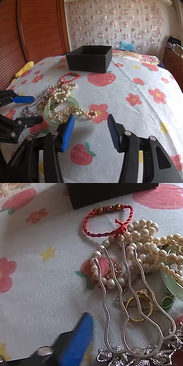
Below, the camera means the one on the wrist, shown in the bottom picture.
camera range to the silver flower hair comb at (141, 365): 0.099 metres
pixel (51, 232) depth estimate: 0.209 metres
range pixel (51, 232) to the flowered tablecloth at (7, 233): 0.080 metres
